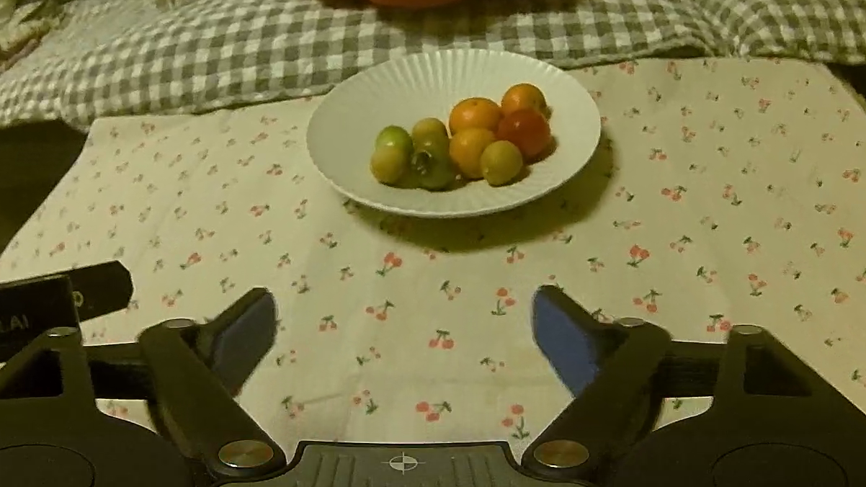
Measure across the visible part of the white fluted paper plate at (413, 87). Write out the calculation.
Actual size ~ 20.2 cm
Edge pixels: (308, 149), (599, 117)
Size in pixels = sqrt((599 - 308)**2 + (149 - 117)**2) = 293 px
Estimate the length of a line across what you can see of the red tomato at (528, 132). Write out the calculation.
Actual size ~ 3.5 cm
Edge pixels: (506, 116), (548, 148)
Size in pixels = sqrt((548 - 506)**2 + (148 - 116)**2) = 53 px
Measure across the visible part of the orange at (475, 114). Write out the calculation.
Actual size ~ 3.7 cm
Edge pixels: (449, 117), (500, 112)
Size in pixels = sqrt((500 - 449)**2 + (117 - 112)**2) = 51 px
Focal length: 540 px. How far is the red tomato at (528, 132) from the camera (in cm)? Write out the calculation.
Depth = focal length * actual size / size in pixels = 540 * 3.5 / 53 = 35.7 cm
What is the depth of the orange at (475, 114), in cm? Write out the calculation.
Depth = focal length * actual size / size in pixels = 540 * 3.7 / 51 = 39.2 cm
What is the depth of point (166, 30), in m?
0.576
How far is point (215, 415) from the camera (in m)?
0.065
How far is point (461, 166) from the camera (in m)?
0.358
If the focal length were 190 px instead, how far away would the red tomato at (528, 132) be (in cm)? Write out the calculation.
Depth = focal length * actual size / size in pixels = 190 * 3.5 / 53 = 12.5 cm
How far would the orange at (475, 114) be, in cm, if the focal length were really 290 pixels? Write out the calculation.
Depth = focal length * actual size / size in pixels = 290 * 3.7 / 51 = 21.0 cm
